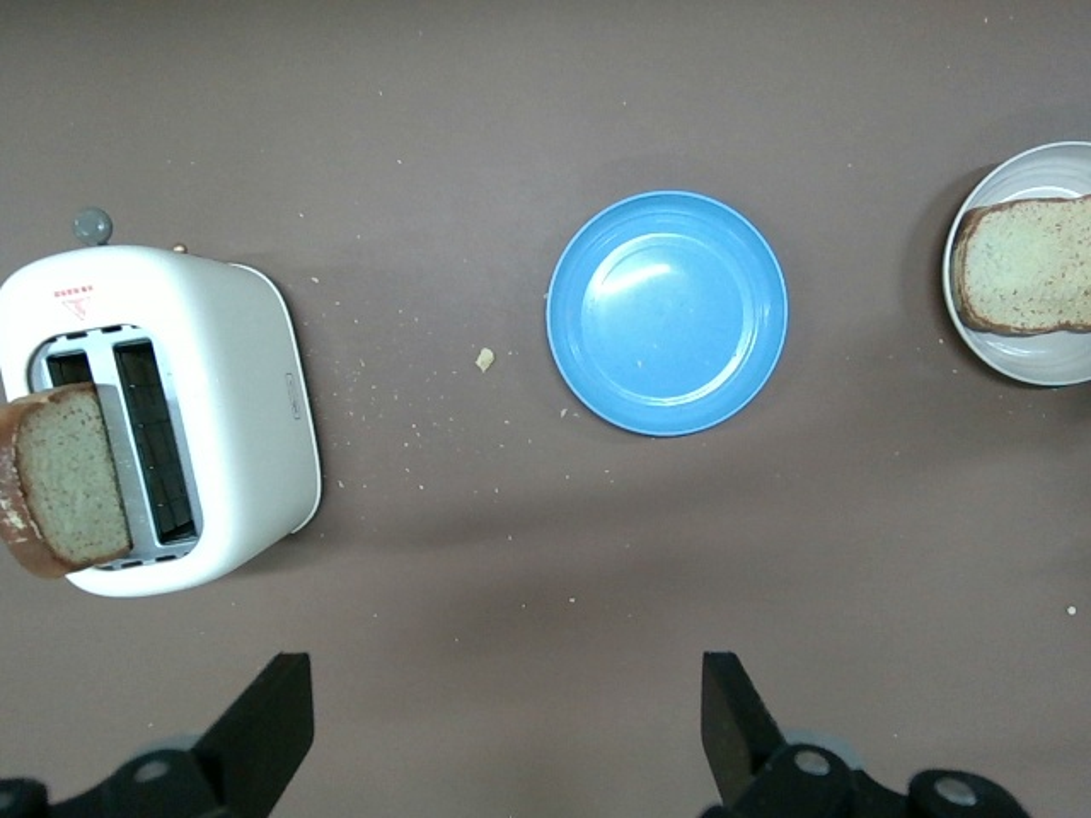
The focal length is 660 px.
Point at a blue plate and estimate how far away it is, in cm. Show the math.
Position in the image: (669, 297)
Edge pixels: (667, 191), (667, 435)
Size in pixels = 435 − 191 = 244 px
True size ≈ 20.0 cm
Distance from the camera = focal length × true size ÷ size in pixels = 660 × 20.0 ÷ 244 = 54.1 cm
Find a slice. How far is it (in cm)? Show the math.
Position in the image: (62, 512)
Edge pixels: (33, 394), (72, 569)
Size in pixels = √((72 − 33)² + (569 − 394)²) = 179 px
True size ≈ 10.0 cm
Distance from the camera = focal length × true size ÷ size in pixels = 660 × 10.0 ÷ 179 = 36.9 cm
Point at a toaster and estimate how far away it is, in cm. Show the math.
Position in the image: (183, 339)
Edge pixels: (120, 245), (204, 581)
Size in pixels = √((204 − 120)² + (581 − 245)²) = 346 px
True size ≈ 21.4 cm
Distance from the camera = focal length × true size ÷ size in pixels = 660 × 21.4 ÷ 346 = 40.8 cm
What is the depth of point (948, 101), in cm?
55.1
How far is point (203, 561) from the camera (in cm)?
41.4
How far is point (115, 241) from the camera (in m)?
0.551
